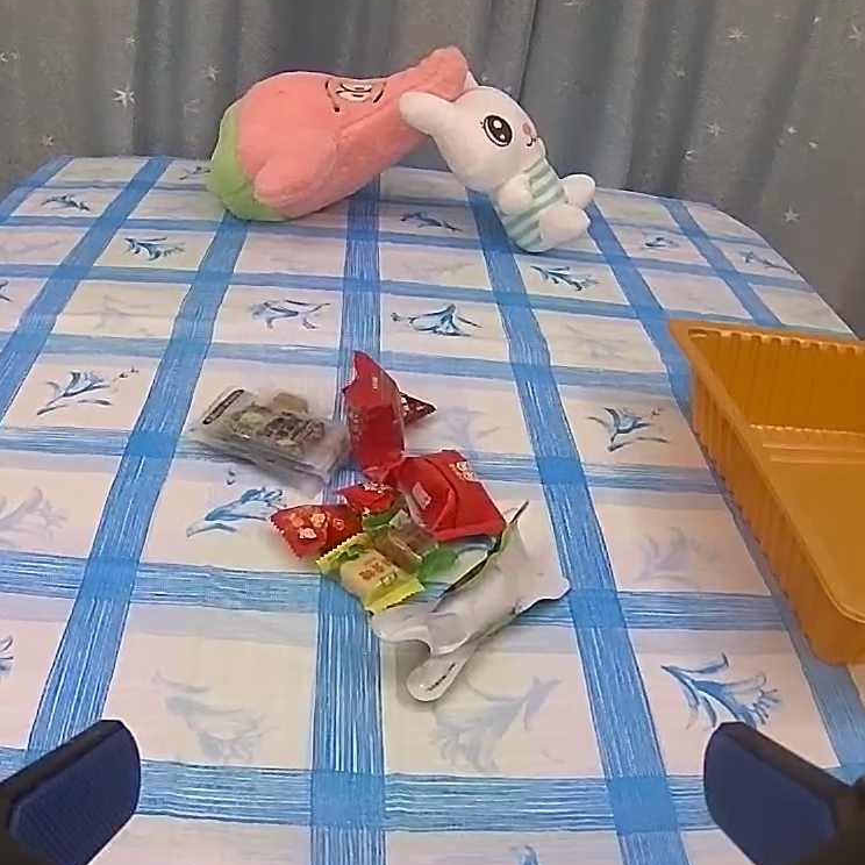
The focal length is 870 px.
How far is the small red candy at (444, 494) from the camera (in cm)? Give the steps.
Physical size ~ 5.2 cm
Opposite edges: (419, 456), (473, 538)
Apparent size = sqrt((473 - 419)**2 + (538 - 456)**2) = 98 px
Distance from the camera = focal length * physical size / apparent size = 870 * 5.2 / 98 = 46.2 cm
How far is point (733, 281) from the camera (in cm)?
77.8
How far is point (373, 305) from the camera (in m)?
0.639
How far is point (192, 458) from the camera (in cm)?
47.9
